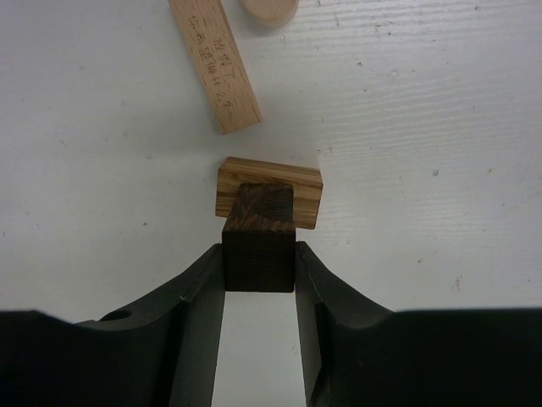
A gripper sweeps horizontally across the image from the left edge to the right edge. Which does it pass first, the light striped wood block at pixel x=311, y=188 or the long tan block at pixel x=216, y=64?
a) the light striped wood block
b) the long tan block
b) the long tan block
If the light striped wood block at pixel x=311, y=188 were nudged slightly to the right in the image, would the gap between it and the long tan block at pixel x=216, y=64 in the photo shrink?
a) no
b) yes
a) no
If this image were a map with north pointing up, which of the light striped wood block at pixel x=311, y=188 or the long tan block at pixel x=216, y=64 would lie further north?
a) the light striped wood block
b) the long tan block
b) the long tan block
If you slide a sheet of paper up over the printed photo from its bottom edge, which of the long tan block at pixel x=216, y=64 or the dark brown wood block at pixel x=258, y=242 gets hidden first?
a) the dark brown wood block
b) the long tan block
a) the dark brown wood block
